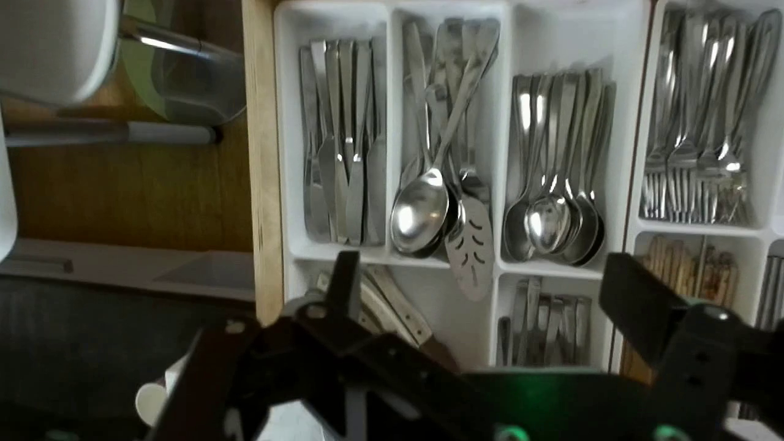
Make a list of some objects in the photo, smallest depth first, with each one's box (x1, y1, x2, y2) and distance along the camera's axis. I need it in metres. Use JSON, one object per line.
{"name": "silver spoon", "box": [562, 69, 603, 263], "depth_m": 0.458}
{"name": "silver spoon", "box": [524, 74, 578, 254], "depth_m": 0.460}
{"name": "white cutlery tray", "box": [274, 0, 650, 369], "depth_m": 0.467}
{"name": "silver spoon", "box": [503, 75, 552, 262], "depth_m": 0.469}
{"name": "large silver serving spoon", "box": [390, 19, 500, 254], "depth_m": 0.479}
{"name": "silver table knife", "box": [575, 298, 591, 365], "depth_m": 0.498}
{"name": "silver table knife", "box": [544, 297, 564, 366], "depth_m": 0.505}
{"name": "silver table knife", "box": [364, 37, 386, 245], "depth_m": 0.513}
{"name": "silver table knife", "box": [511, 279, 528, 365], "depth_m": 0.513}
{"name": "white cup", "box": [135, 383, 167, 427], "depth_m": 0.811}

